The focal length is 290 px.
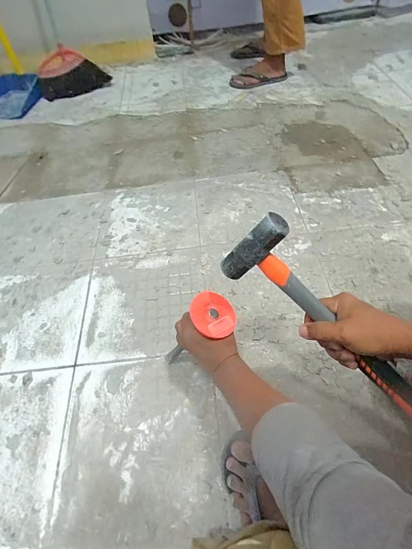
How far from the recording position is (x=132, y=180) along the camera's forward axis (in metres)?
1.021

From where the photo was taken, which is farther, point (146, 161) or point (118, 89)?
point (118, 89)

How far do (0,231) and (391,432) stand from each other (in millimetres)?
1129

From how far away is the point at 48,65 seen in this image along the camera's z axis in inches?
52.83

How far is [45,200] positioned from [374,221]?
1.032 metres

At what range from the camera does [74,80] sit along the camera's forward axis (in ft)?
4.651

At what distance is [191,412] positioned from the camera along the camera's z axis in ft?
1.884

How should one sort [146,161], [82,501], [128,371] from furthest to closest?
[146,161] > [128,371] > [82,501]

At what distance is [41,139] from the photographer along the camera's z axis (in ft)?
3.945

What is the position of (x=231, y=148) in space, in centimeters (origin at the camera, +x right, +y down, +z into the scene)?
(9.4, -47.0, 108.6)

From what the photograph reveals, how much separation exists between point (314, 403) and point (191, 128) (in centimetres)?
107.3

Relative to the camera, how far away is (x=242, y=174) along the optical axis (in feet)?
3.231

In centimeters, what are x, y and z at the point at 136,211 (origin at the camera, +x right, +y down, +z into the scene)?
(-21.9, -19.7, 92.1)

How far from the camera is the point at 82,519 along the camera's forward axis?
1.617 ft

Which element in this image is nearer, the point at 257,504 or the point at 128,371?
the point at 257,504

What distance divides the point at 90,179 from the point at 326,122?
3.055 ft

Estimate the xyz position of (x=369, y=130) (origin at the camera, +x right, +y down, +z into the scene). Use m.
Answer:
(0.619, -0.545, 1.106)

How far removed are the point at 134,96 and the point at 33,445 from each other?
141.2 centimetres

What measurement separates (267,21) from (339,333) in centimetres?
138.2

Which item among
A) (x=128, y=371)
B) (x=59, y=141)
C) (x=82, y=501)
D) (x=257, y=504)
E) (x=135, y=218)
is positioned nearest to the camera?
(x=257, y=504)

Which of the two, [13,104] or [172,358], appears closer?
[172,358]

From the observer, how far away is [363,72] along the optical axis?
53.73 inches

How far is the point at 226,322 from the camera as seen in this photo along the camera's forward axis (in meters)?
0.464
